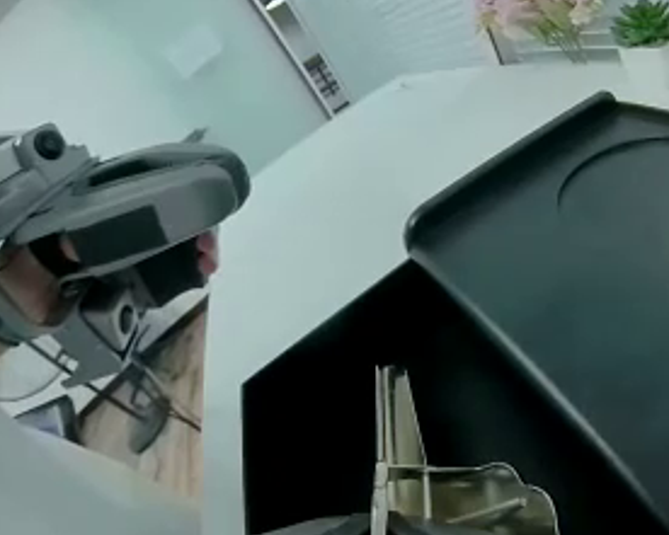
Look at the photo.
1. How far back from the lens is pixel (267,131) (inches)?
92.0
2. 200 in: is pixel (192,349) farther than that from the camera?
no
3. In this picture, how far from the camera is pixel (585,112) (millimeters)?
154
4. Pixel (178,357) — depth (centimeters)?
243.8
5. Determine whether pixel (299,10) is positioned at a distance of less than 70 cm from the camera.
no
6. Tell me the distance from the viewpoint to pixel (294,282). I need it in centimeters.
37.2
